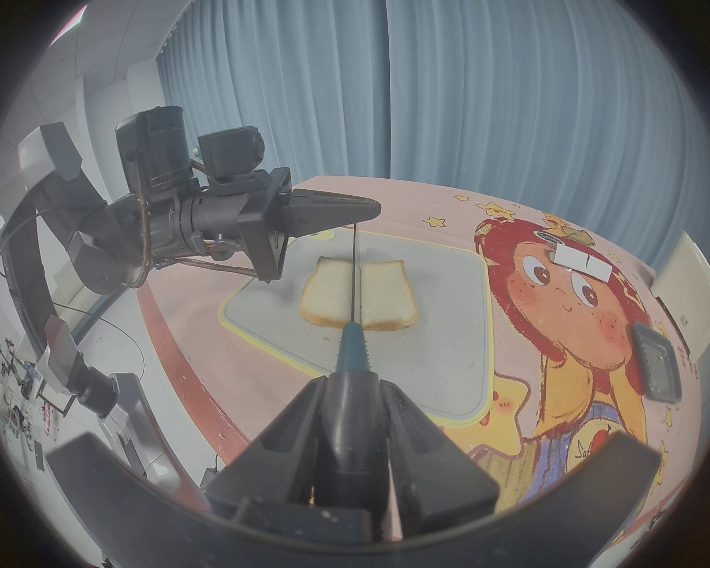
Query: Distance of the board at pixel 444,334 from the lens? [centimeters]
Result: 14.4 cm.
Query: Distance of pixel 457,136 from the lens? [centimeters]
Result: 67.5 cm.
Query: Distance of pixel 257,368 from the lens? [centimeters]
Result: 13.7 cm.
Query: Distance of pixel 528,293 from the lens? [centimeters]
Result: 16.6 cm.
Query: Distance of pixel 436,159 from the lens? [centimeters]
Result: 75.2 cm.
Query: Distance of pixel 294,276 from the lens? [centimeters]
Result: 20.9 cm.
